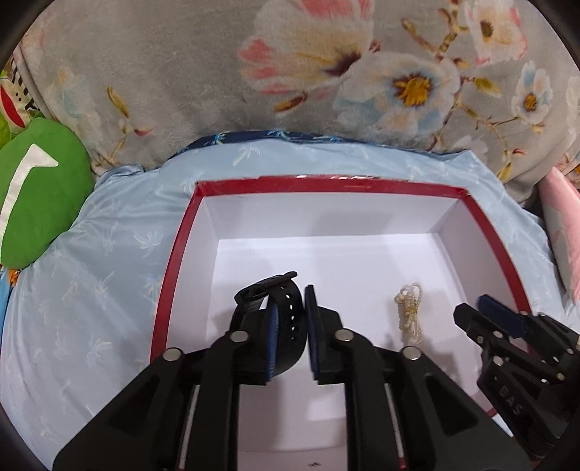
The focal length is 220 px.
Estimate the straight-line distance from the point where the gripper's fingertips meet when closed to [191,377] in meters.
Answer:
0.078

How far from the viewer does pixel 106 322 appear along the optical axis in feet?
0.617

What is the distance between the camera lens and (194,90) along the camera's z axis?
26.1cm

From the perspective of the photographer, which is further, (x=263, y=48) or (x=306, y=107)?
(x=306, y=107)

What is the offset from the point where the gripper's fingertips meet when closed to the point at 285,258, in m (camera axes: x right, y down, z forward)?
(-0.005, -0.008, 0.127)

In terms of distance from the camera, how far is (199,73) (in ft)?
0.769

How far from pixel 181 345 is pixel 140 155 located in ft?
1.241

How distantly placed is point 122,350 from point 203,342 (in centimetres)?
10.8

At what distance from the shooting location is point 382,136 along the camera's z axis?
1.135 ft

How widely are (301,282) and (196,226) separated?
0.407 ft

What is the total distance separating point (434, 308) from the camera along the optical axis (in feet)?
0.705

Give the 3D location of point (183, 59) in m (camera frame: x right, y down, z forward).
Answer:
(-0.147, -0.242, 0.209)

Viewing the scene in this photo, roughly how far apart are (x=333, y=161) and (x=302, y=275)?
6.66 inches

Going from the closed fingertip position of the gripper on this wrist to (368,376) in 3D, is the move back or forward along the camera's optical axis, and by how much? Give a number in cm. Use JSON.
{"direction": "back", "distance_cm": 7.4}

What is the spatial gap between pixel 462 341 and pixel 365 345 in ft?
0.752

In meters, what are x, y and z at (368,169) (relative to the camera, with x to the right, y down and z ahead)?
(0.115, -0.096, 0.302)

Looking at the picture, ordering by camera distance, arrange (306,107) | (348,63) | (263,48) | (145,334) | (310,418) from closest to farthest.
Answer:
(310,418)
(145,334)
(263,48)
(348,63)
(306,107)

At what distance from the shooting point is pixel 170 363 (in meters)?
0.060

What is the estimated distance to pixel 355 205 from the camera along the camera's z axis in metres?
0.239

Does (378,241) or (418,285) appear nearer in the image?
(418,285)

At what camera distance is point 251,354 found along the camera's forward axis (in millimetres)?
73

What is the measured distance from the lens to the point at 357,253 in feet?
0.865

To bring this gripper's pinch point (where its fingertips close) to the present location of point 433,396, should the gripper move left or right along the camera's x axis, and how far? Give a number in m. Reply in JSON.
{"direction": "right", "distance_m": 0.047}

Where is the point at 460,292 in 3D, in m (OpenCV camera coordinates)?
(0.225, 0.076, 0.225)

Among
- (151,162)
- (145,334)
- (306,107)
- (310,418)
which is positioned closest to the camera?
(310,418)

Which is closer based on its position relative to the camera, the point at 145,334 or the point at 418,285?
the point at 145,334

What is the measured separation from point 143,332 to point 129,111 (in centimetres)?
34.0
